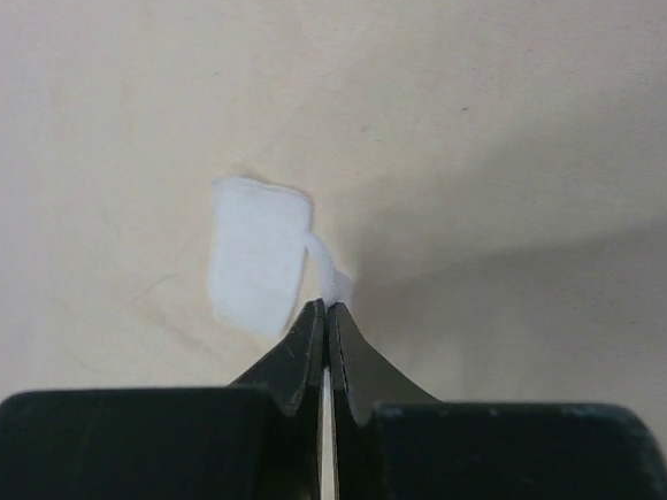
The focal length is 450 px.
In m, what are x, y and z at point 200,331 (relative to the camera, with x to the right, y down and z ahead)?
(-0.070, 0.043, 0.237)

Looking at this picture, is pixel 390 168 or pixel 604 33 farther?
pixel 390 168

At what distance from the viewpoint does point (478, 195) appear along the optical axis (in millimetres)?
153

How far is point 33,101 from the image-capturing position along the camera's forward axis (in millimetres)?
277

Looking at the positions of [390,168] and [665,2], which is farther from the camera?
[390,168]

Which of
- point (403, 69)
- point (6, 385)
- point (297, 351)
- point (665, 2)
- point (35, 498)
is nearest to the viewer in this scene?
point (35, 498)

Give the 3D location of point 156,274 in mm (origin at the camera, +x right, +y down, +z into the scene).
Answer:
(-97, 13, 247)

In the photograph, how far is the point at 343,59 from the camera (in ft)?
0.557

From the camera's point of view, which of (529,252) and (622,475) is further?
(529,252)

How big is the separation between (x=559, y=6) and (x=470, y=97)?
3.4cm

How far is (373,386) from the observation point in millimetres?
80

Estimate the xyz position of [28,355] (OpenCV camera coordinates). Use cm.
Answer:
(-23.7, 8.2, 34.4)

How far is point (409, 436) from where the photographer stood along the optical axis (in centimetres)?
3.2

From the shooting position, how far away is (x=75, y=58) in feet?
0.818

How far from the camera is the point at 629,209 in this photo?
13.2cm

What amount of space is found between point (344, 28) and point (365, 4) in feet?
0.036

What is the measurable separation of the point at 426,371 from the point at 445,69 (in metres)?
0.110

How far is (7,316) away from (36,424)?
0.398 metres

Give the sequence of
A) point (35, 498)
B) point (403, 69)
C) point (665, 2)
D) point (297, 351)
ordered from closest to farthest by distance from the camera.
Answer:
point (35, 498), point (297, 351), point (665, 2), point (403, 69)

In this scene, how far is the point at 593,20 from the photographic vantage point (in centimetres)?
12.9

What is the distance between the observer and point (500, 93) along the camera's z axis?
0.144 m

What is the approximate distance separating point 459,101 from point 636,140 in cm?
5.3

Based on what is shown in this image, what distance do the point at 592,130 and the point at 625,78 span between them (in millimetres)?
15
